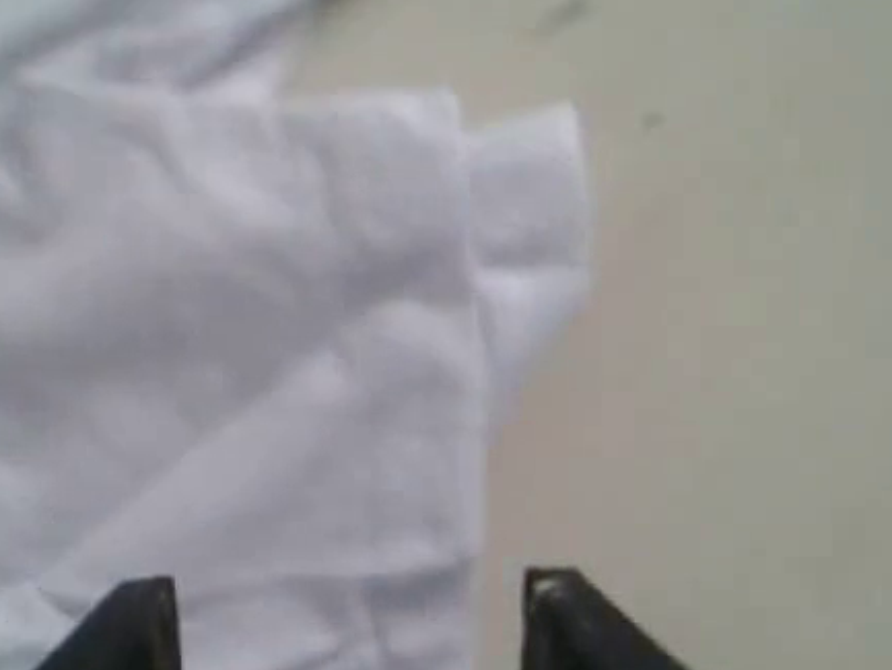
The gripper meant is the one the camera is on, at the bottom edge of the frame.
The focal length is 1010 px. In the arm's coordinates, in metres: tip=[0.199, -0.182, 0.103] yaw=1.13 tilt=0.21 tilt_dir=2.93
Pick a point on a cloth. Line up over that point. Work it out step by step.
Cloth: at (56, 316)
Going straight down, the gripper lands at: (363, 439)
Error right in the image ≈ -0.072 m
Error up in the image ≈ 0.027 m
Image right, in the arm's axes = (cos(yaw), sin(yaw)) = (cos(1.13), sin(1.13)) = (0.427, 0.904)
Image up, in the arm's axes = (-sin(yaw), cos(yaw)) = (-0.904, 0.427)
Move = error right * image right + error up * image up = -0.072 * (0.427, 0.904) + 0.027 * (-0.904, 0.427) = (-0.055, -0.054) m
Goal = tip + move = (0.199, -0.182) + (-0.055, -0.054) = (0.144, -0.236) m
Length of the move = sqrt((-0.055)^2 + (-0.054)^2) = 0.077 m
Already lined up (within 0.02 m)? 0.077 >= 0.02, so no
